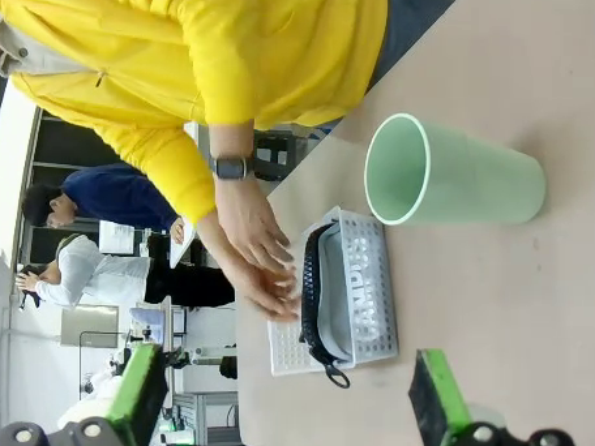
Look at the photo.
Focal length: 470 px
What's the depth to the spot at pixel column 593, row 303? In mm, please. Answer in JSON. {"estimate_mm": 344}
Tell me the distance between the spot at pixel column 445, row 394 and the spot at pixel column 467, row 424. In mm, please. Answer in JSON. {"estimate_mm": 12}
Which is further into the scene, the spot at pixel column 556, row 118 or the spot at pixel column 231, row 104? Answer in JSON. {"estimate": "spot at pixel column 231, row 104"}
